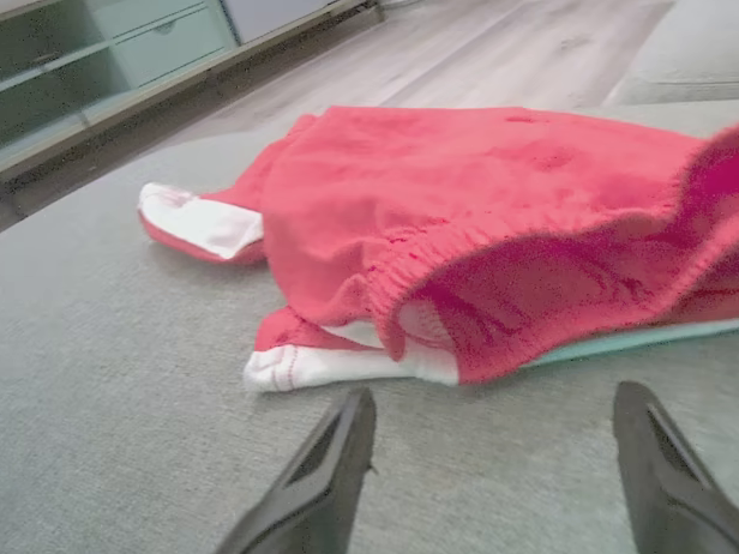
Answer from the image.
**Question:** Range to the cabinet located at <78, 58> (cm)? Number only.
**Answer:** 198.9

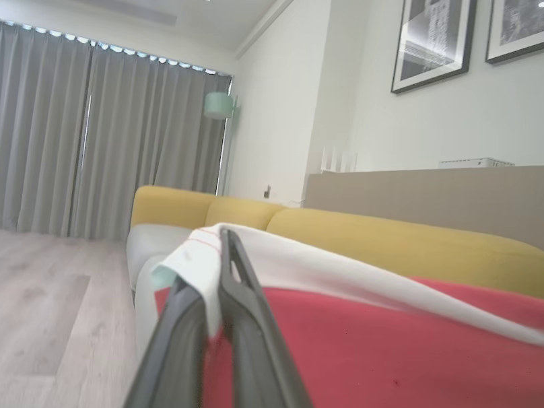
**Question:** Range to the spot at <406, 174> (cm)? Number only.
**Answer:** 135.1

